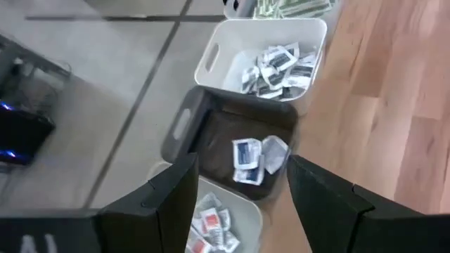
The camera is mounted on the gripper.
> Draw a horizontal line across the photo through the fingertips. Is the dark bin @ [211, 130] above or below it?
Above.
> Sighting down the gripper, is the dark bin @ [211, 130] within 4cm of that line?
Nope.
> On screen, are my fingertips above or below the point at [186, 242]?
Above.
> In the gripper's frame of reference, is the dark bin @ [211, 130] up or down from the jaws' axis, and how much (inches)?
3.9in down.
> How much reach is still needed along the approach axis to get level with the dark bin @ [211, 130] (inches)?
12.4in.
